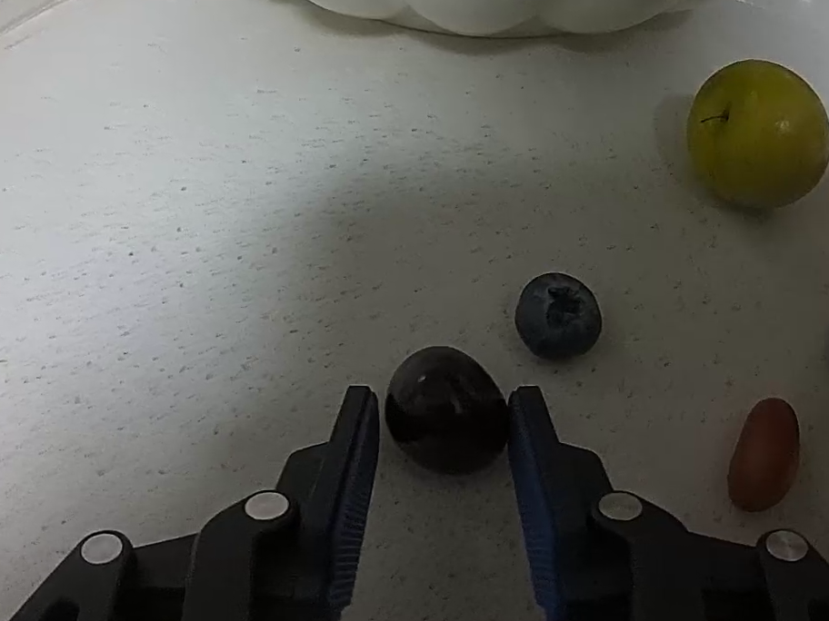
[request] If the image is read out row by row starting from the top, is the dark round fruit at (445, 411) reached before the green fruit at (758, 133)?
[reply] No.
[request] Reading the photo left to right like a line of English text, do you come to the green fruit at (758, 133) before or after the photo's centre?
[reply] After.
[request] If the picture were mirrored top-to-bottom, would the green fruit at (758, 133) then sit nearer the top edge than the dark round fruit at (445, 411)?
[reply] No.
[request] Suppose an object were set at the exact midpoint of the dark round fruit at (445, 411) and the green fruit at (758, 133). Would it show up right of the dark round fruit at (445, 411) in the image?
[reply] Yes.
